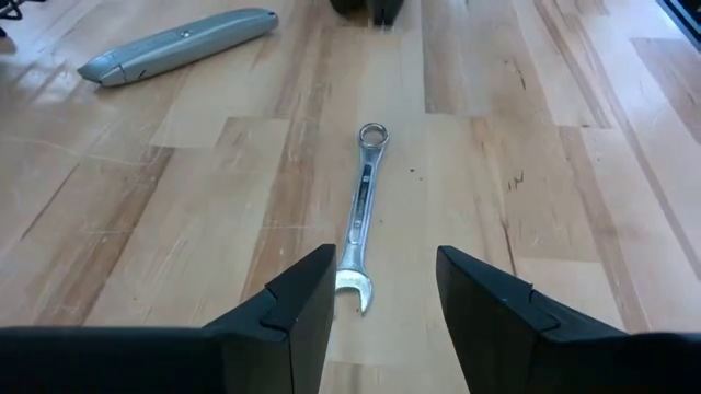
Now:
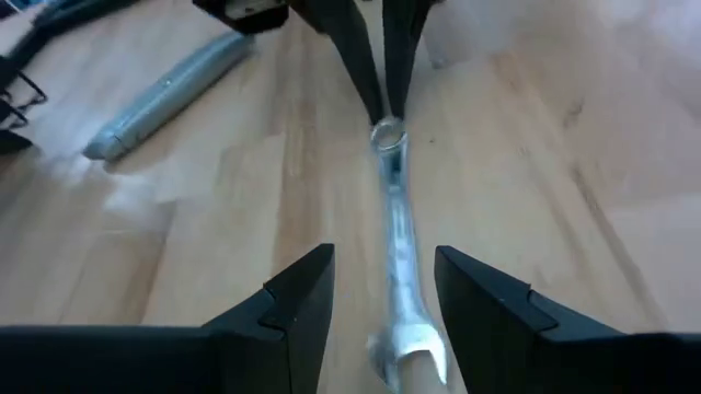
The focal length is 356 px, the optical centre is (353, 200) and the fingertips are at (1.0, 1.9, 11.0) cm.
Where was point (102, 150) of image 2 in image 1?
[101, 75]
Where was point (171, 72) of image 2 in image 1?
[193, 25]
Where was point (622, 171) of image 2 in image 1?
[536, 232]
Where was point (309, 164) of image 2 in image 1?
[307, 155]
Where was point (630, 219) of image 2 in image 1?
[532, 266]
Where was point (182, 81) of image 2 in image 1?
[202, 37]
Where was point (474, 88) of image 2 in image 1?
[453, 139]
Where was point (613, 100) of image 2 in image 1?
[544, 181]
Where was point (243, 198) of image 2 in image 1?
[241, 166]
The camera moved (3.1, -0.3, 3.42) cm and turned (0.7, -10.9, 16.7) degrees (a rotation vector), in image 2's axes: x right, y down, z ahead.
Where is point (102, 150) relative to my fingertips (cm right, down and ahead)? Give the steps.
Same point in image 1: (101, 75)
Lens distortion: small
With the camera's turn undone = (101, 75) rotated by (-0.7, 10.9, -16.7) degrees = (171, 153)
Shift in x = 171 − 102 = 69 px
Pixels from centre = 171 − 353 = -182 px
Depth = (focal length × move right − pixels from centre × move ahead) / shift = (356 × 3.1 − (-182) × 3.42) / 69 = (1103.6 − (-622.44)) / 69 = 1726.04 / 69 = 25.0 cm
Right of the camera ≈ -17.9 cm
Down from the camera ≈ -3.5 cm
Offset = (right, down, depth) − fingertips = (-17.9, -3.5, 25.0) − (1.0, 1.9, 11.0) = (-18.9, -5.4, 14.0) cm
Between the fingers? no
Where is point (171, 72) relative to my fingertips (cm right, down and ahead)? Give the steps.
Same point in image 1: (193, 25)
Lens distortion: small
With the camera's turn undone = (193, 25) rotated by (-0.7, 10.9, -16.7) degrees = (230, 83)
Shift in x = 230 − 171 = 59 px
Pixels from centre = 230 − 353 = -123 px
Depth = (focal length × move right − pixels from centre × move ahead) / shift = (356 × 3.1 − (-123) × 3.42) / 59 = (1103.6 − (-420.66)) / 59 = 1524.26 / 59 = 25.8 cm
Right of the camera ≈ -13.4 cm
Down from the camera ≈ -9.3 cm
Offset = (right, down, depth) − fingertips = (-13.4, -9.3, 25.8) − (1.0, 1.9, 11.0) = (-14.4, -11.2, 14.8) cm
Between the fingers? no
